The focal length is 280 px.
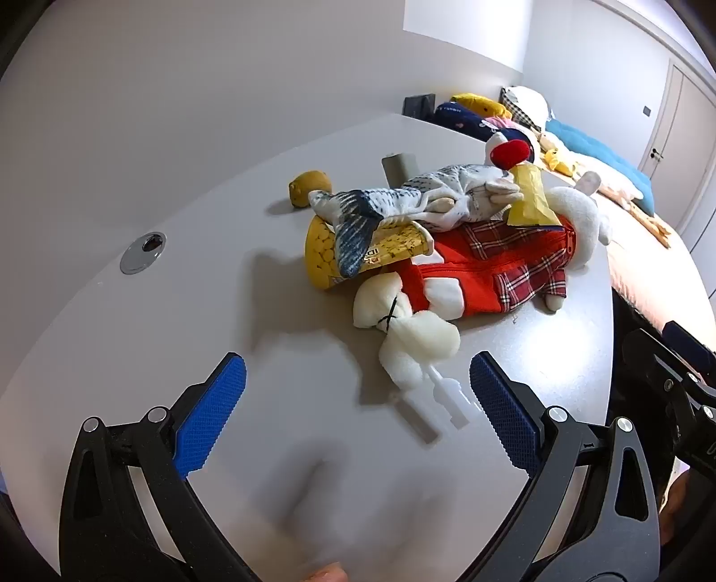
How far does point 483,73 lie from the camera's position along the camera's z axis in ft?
2.883

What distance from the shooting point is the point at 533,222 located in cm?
17.9

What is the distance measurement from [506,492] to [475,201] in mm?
216

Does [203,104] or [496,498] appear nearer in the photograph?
[496,498]

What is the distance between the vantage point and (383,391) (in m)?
0.164

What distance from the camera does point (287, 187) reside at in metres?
0.310

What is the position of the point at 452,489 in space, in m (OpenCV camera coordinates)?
(0.054, 0.119, 0.123)

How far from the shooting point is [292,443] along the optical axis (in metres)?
0.139

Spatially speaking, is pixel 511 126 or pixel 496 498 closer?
pixel 496 498

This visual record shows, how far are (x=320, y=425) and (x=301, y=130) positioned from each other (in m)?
0.410

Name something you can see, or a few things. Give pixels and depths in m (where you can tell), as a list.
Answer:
- yellow wrapper (530, 197): 0.191 m
- grey fish plush (403, 197): 0.185 m
- metal cable grommet (143, 251)
- grey cylinder (401, 168): 0.258 m
- grey table (157, 314): 0.187 m
- small brown-yellow toy (309, 184): 0.260 m

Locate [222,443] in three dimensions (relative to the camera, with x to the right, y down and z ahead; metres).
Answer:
(-0.084, 0.096, 0.133)

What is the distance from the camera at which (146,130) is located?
0.189 meters

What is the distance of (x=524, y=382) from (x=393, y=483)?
0.384 ft

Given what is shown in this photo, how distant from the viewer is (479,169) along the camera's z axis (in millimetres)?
223

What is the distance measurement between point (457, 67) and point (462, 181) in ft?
2.678

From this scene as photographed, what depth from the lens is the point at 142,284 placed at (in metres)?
0.205

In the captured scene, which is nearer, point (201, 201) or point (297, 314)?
point (297, 314)
